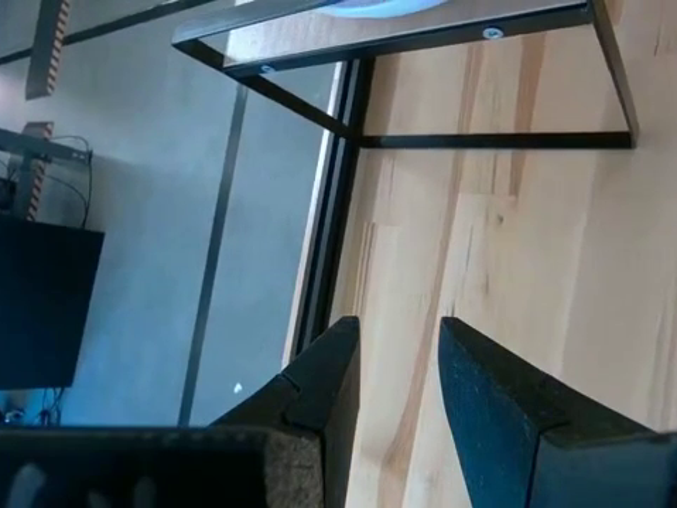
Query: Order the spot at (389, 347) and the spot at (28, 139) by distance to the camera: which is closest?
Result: The spot at (389, 347).
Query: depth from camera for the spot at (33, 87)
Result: 11.2 ft.
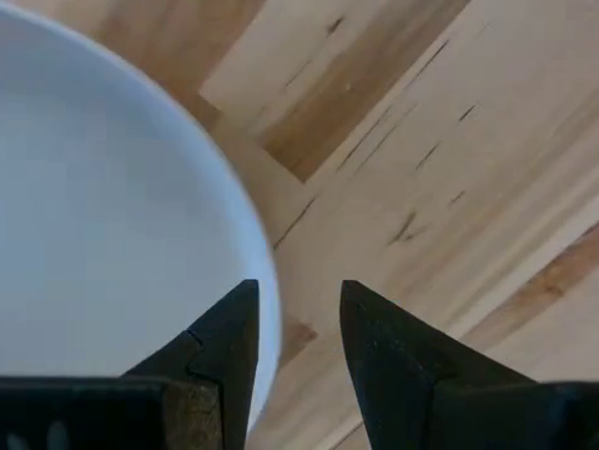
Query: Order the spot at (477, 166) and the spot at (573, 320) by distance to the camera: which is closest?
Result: The spot at (477, 166).
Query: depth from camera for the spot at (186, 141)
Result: 0.4 ft.
